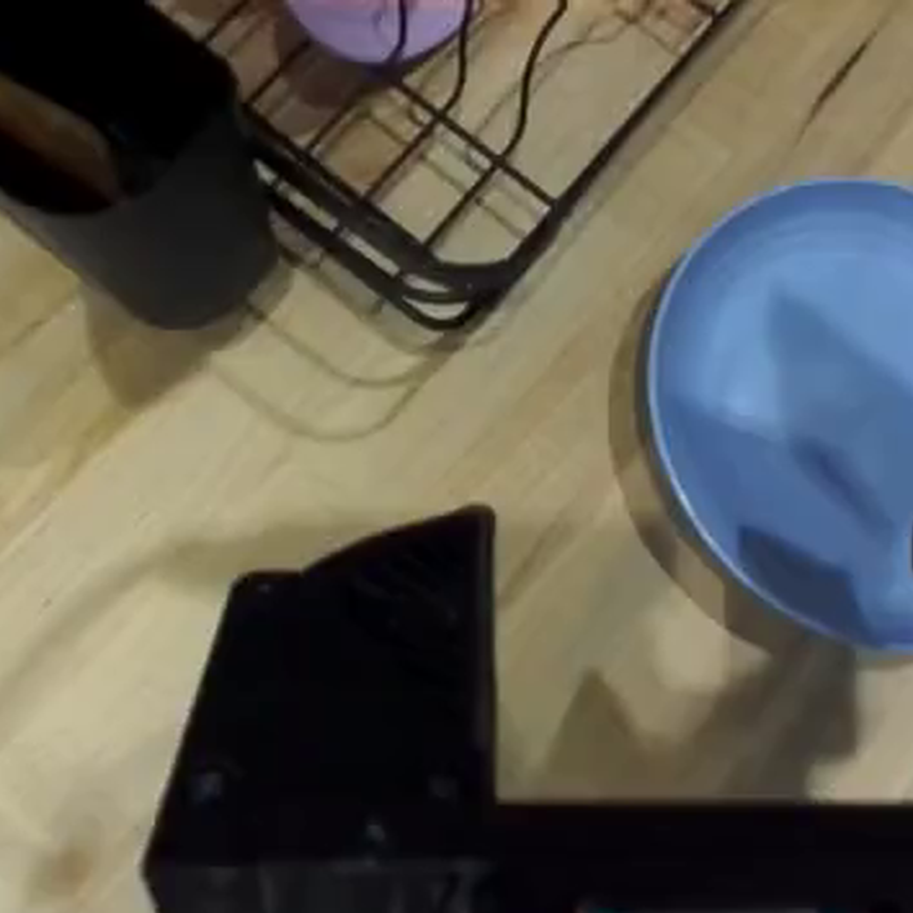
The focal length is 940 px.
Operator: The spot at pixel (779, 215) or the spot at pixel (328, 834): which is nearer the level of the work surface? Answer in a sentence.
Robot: It's the spot at pixel (779, 215).
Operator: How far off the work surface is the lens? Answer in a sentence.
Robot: The camera is at 31.8 cm.
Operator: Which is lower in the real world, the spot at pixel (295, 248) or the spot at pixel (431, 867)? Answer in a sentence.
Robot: The spot at pixel (295, 248) is lower.
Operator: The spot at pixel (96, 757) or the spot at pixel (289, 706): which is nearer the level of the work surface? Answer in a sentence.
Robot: It's the spot at pixel (96, 757).
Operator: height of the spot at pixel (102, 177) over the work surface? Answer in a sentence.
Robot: Its height is 7.9 cm.
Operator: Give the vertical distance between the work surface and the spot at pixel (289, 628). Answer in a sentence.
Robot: It's 20.2 cm up.
